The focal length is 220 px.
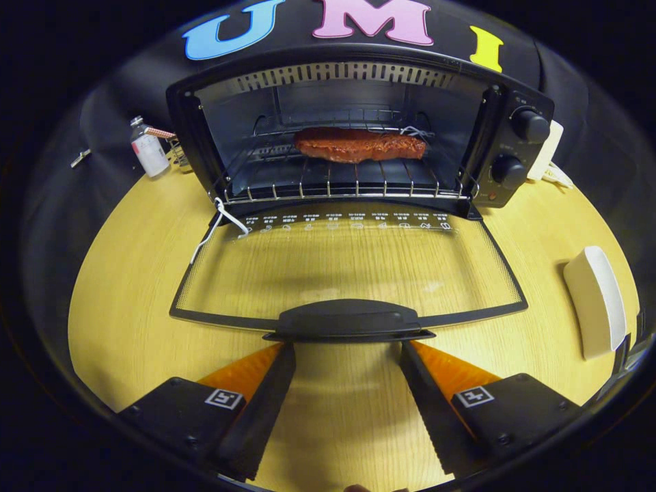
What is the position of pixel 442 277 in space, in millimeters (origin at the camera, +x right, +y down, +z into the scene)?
(96, 30, 169)

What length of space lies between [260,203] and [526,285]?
28.4 centimetres

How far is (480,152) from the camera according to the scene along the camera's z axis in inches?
5.83

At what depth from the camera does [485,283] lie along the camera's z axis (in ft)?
0.53

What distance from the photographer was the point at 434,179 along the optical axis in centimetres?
22.0

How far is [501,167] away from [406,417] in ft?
0.81

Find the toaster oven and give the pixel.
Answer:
(354, 130)

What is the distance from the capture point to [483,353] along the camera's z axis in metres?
0.12

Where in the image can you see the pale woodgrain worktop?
[128, 287]

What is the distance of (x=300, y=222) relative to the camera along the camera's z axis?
0.22m

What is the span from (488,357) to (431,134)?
28.1 centimetres

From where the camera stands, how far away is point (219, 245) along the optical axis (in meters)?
0.21

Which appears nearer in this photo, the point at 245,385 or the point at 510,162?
the point at 245,385

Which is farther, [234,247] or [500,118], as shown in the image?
[234,247]

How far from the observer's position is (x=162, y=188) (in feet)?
1.11

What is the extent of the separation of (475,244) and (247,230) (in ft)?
0.74

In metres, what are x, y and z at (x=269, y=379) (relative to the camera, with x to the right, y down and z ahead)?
(-0.031, 0.076, 0.091)

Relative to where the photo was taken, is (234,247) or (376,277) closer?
(376,277)

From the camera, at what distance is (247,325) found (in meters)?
0.15
